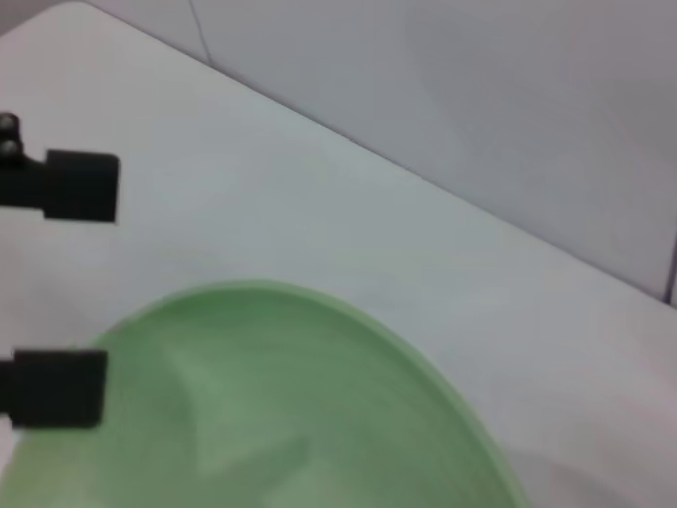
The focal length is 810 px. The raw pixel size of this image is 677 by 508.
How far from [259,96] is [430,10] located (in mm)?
227

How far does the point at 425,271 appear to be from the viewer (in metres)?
0.468

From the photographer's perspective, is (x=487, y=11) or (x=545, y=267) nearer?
(x=487, y=11)

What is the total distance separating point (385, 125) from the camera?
50.8 cm

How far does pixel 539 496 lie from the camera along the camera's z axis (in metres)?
0.372

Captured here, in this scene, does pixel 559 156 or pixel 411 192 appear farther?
pixel 411 192

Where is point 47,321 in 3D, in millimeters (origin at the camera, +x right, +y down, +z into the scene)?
(-174, 40, 494)

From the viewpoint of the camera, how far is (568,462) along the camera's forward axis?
380 mm

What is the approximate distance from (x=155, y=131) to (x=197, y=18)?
0.291 ft

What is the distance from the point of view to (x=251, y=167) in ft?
1.818

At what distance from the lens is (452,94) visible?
0.436m

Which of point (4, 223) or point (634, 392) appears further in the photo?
point (4, 223)

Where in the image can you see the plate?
(283, 430)

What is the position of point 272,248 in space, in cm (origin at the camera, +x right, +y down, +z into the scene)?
(-4.1, -0.3, 50.1)

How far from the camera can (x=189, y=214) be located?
53.5 cm

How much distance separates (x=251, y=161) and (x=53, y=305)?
159mm

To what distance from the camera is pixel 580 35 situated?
0.343 metres

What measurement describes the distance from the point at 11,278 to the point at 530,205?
32.5cm
